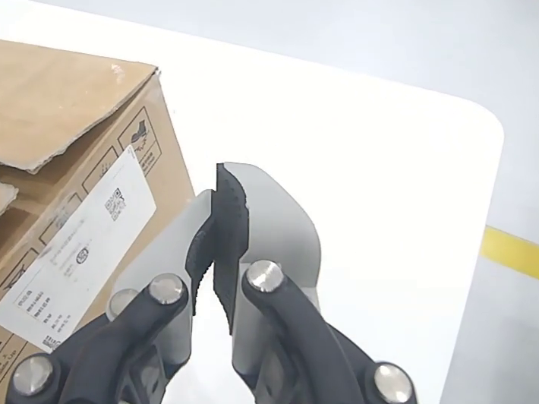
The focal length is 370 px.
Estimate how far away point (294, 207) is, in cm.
10.4
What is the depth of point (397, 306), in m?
0.301
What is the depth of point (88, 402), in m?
0.062
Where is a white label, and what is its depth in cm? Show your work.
Location: (74, 253)
Edges: (20, 336), (146, 181)
Size in the image = √((146 - 20)² + (336 - 181)²) = 200 px
Real size ≈ 11.9 cm
Distance = focal length · real size / size in the image = 370 · 11.9 / 200 = 22.0 cm
